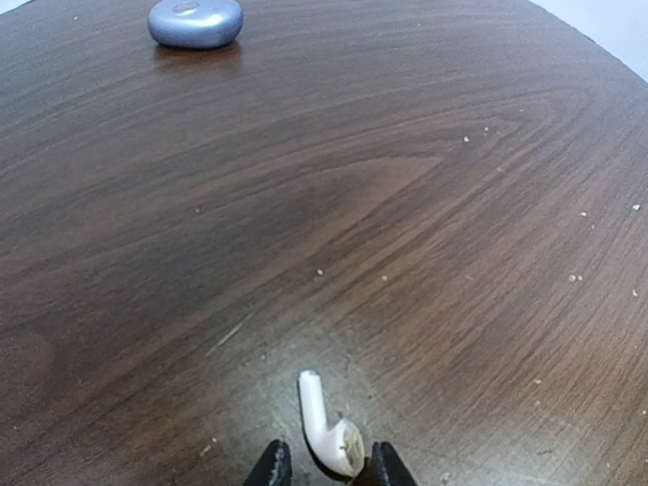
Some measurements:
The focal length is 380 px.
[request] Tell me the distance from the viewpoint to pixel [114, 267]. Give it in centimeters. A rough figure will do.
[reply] It's roughly 12 cm from the lens.
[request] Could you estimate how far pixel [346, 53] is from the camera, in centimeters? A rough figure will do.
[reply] Somewhere near 23 cm.
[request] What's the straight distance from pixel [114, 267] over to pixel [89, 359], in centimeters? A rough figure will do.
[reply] Approximately 3 cm.
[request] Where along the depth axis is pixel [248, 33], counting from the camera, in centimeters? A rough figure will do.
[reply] I'd say 23 cm.
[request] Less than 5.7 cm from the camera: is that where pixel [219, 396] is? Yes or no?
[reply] No.
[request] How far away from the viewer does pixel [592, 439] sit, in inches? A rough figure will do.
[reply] 4 in, roughly.
